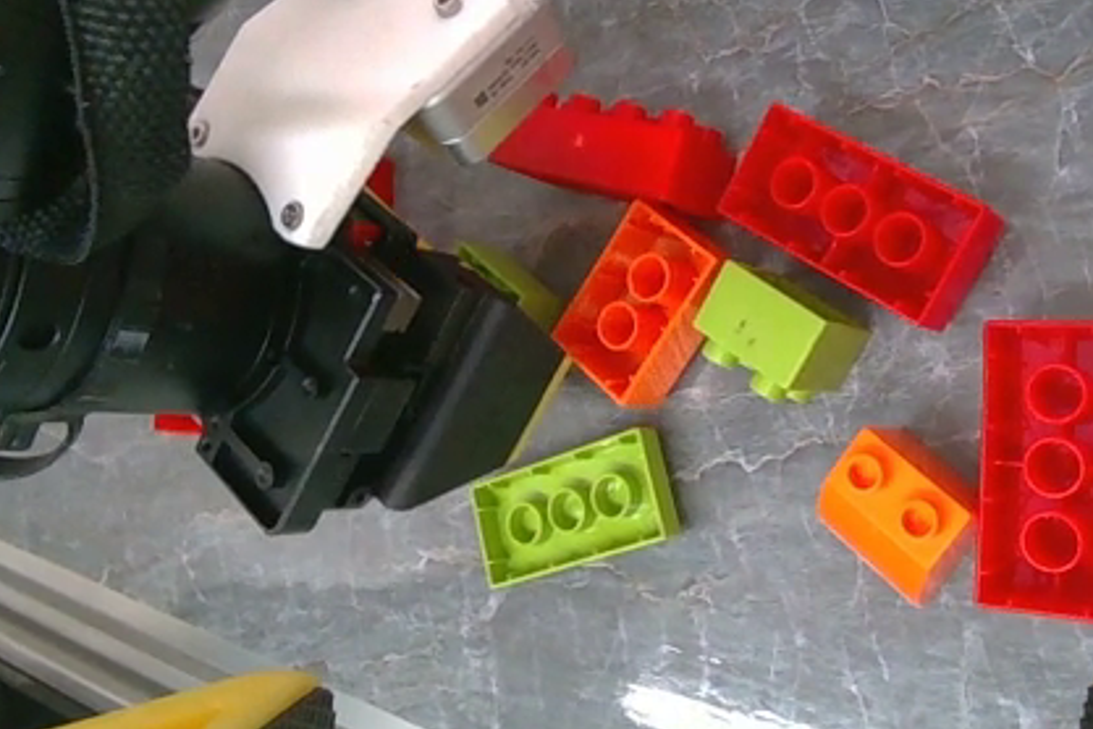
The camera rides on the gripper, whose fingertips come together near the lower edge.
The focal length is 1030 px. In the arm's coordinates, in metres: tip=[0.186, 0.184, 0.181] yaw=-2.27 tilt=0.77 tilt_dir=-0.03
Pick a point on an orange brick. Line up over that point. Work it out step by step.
Orange brick: pixel (895, 512)
Where the gripper would land: (1057, 569)
Offset right in the image ≈ -0.033 m
Offset up in the image ≈ 0.011 m
Image right, in the arm's axes = (cos(yaw), sin(yaw)) = (cos(-2.27), sin(-2.27)) = (-0.644, -0.765)
Image up, in the arm's axes = (-sin(yaw), cos(yaw)) = (0.765, -0.644)
Move = offset right * image right + offset up * image up = -0.033 * (-0.644, -0.765) + 0.011 * (0.765, -0.644) = (0.030, 0.018) m
New position = tip + move = (0.186, 0.184) + (0.030, 0.018) = (0.216, 0.202) m
Distance to move = sqrt(0.030^2 + 0.018^2) = 0.035 m
Lined up already (within 0.02 m)? 0.035 >= 0.02, so no
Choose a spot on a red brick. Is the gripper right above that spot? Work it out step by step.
Red brick: pixel (1057, 468)
Where the gripper would land: (1057, 569)
Offset right in the image ≈ 0.001 m
Offset up in the image ≈ 0.022 m
Image right, in the arm's axes = (cos(yaw), sin(yaw)) = (cos(-2.27), sin(-2.27)) = (-0.644, -0.765)
Image up, in the arm's axes = (-sin(yaw), cos(yaw)) = (0.765, -0.644)
Move = offset right * image right + offset up * image up = 0.001 * (-0.644, -0.765) + 0.022 * (0.765, -0.644) = (0.016, -0.015) m
New position = tip + move = (0.186, 0.184) + (0.016, -0.015) = (0.202, 0.169) m
Distance to move = sqrt(0.016^2 + (-0.015)^2) = 0.022 m
Lined up (within 0.02 m)? 0.022 >= 0.02, so no
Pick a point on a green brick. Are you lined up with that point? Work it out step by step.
Green brick: pixel (575, 507)
Where the gripper would land: (1057, 569)
Offset right in the image ≈ -0.138 m
Offset up in the image ≈ 0.010 m
Image right, in the arm's axes = (cos(yaw), sin(yaw)) = (cos(-2.27), sin(-2.27)) = (-0.644, -0.765)
Image up, in the arm's axes = (-sin(yaw), cos(yaw)) = (0.765, -0.644)
Move = offset right * image right + offset up * image up = -0.138 * (-0.644, -0.765) + 0.010 * (0.765, -0.644) = (0.097, 0.099) m
New position = tip + move = (0.186, 0.184) + (0.097, 0.099) = (0.283, 0.283) m
Distance to move = sqrt(0.097^2 + 0.099^2) = 0.139 m
Lined up (within 0.02 m)? 0.139 >= 0.02, so no
